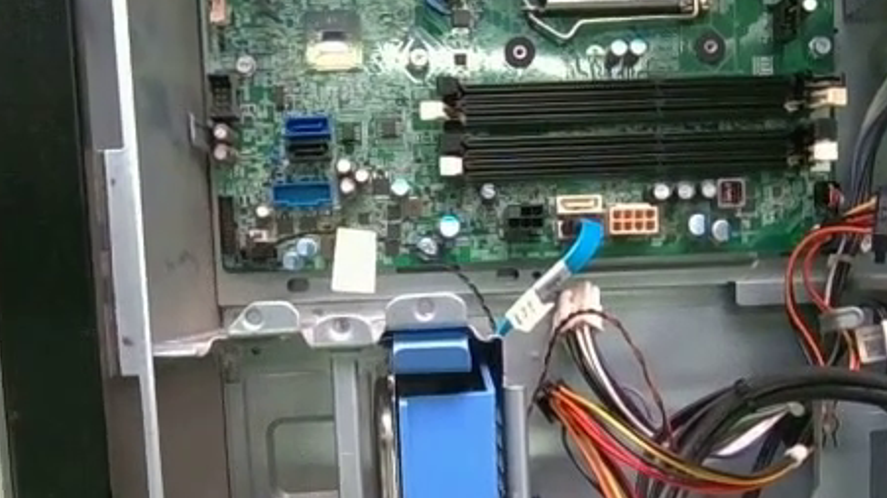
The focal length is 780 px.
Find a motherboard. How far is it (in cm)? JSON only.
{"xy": [467, 63], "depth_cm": 30.4}
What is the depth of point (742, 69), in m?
0.308
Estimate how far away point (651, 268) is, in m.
0.322
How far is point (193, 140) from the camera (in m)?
0.282
